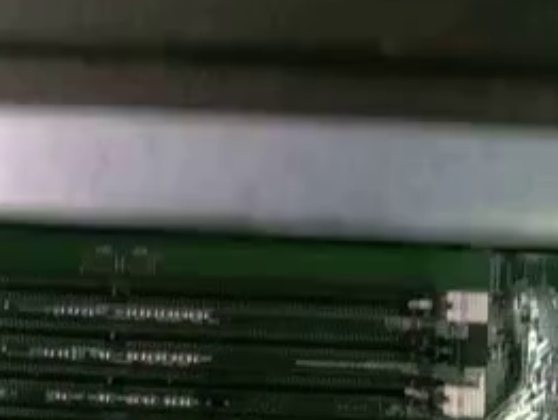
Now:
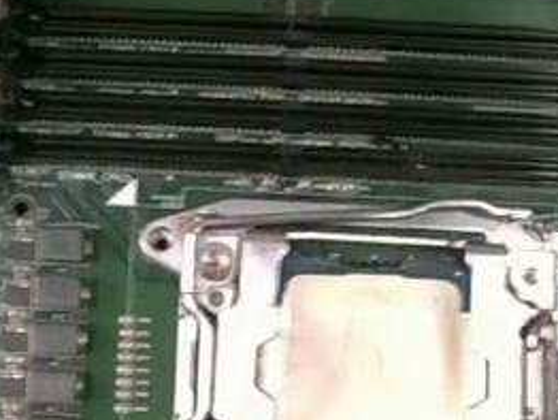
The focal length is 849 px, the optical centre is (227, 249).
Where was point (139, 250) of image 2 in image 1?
out of view
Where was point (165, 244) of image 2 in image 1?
out of view
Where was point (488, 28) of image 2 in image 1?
[311, 286]
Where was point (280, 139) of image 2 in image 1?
[105, 396]
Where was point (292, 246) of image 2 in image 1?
out of view
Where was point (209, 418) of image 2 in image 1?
out of view
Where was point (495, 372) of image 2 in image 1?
out of view
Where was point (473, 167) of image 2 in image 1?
out of view
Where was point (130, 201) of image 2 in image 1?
out of view
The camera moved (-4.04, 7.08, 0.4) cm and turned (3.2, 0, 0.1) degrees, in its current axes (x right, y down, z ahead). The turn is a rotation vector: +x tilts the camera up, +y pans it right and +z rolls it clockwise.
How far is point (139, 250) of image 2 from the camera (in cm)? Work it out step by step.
Match in image 1: out of view, so can't triangulate
Depth by eye ≈ 19.1 cm
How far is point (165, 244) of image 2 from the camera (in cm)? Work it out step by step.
Match in image 1: out of view, so can't triangulate
Depth by eye ≈ 19.2 cm
